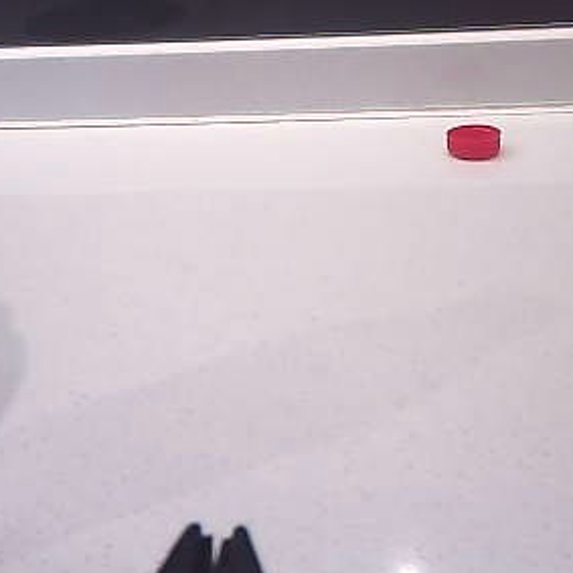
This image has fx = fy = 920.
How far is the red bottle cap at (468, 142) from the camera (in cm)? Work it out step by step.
True span ≈ 3.1 cm
Edge pixels: (448, 142), (499, 142)
Span in the image = 499 - 448 = 51 px
Distance = focal length * true span / span in the image = 920 * 3.1 / 51 = 55.9 cm
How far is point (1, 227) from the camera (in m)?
0.507
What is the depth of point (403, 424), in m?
0.326
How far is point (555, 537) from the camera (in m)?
0.272
